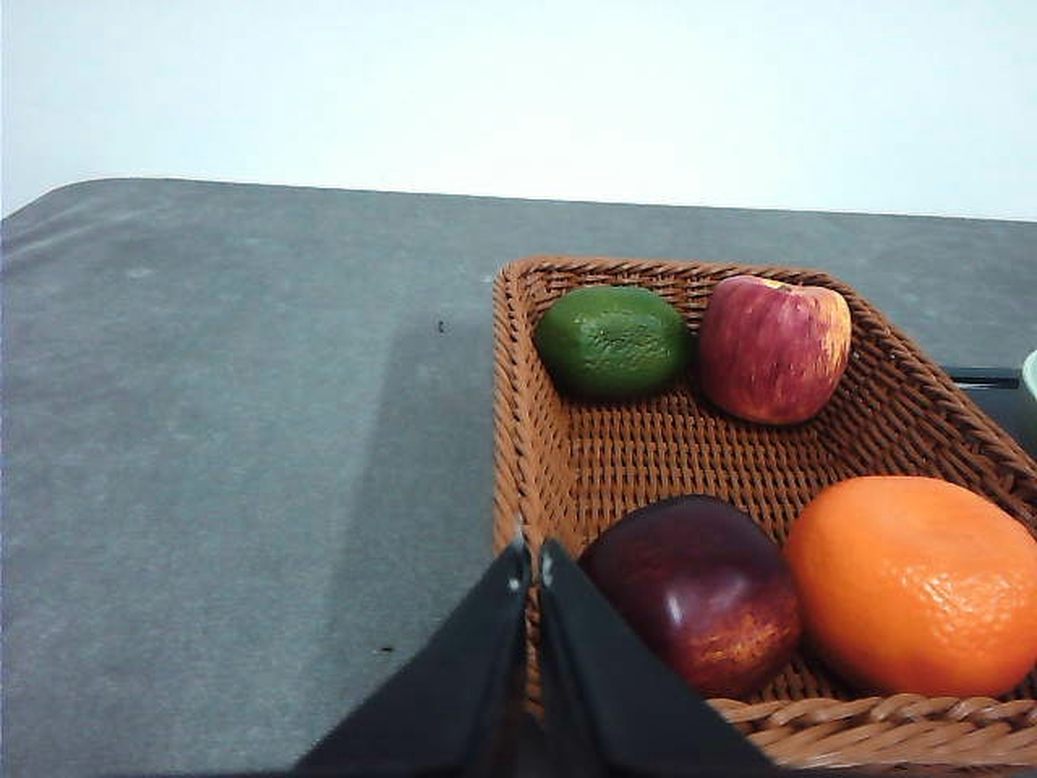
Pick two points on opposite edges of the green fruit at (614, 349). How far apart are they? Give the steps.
True size ≈ 5.8 cm
Endpoints: (614, 286), (614, 401)
Apparent size = 401 - 286 = 115 px
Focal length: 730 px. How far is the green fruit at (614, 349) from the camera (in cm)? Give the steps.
Depth = focal length · true size / apparent size = 730 · 5.8 / 115 = 36.8 cm
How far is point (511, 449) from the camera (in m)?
0.255
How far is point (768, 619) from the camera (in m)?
0.205
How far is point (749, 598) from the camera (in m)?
0.204
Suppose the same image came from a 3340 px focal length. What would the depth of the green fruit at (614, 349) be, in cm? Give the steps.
Depth = focal length · true size / apparent size = 3340 · 5.8 / 115 = 168.5 cm
